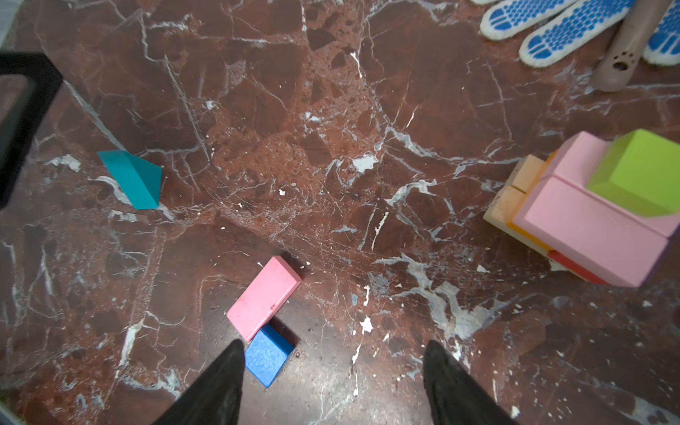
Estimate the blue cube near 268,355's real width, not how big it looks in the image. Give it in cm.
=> 3.0 cm.
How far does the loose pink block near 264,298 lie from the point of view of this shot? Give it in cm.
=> 19.3 cm.
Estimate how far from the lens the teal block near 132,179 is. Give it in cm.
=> 22.7 cm.
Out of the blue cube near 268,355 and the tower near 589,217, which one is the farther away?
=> The blue cube.
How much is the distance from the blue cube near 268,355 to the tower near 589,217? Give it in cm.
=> 22.1 cm.
